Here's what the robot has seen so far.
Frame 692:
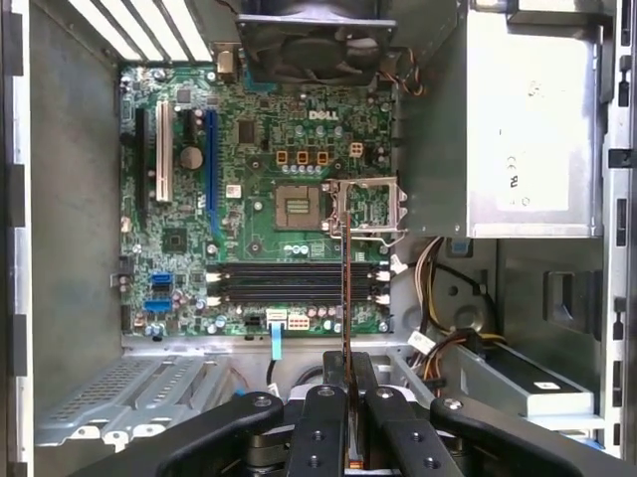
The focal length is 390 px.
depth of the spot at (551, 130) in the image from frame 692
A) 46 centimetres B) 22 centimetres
B

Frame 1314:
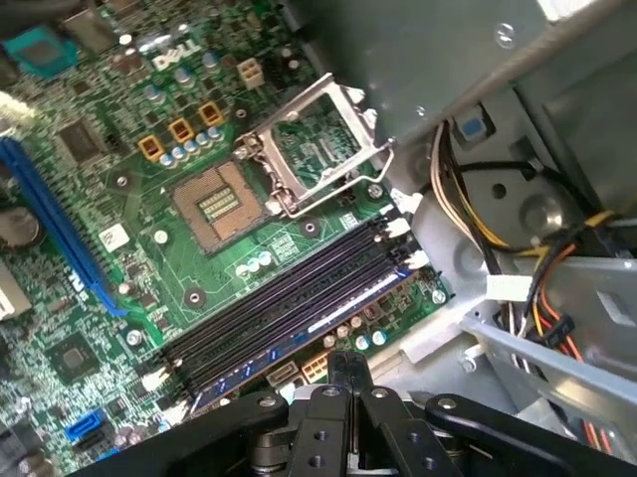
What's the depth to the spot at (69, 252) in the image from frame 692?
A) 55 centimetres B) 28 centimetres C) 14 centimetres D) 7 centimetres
B

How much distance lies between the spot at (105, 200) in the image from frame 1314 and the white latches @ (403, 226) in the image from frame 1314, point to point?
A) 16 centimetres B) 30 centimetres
A

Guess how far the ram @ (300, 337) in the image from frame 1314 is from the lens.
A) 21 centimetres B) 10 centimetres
A

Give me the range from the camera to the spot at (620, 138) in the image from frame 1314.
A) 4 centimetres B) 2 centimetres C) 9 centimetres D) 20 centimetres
D

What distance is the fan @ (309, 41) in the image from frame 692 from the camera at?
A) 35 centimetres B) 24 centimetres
B

